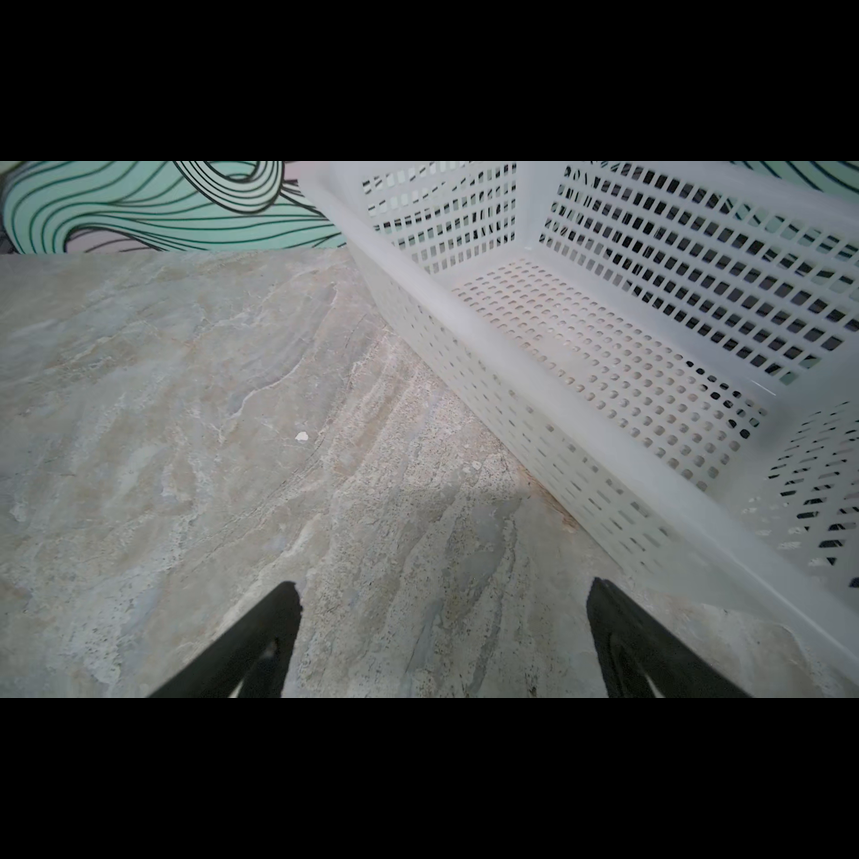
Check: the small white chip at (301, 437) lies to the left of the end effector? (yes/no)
yes
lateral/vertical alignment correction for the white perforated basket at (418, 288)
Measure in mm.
8mm left, 79mm up
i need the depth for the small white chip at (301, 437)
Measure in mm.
209mm
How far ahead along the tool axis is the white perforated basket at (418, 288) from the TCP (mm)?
91mm
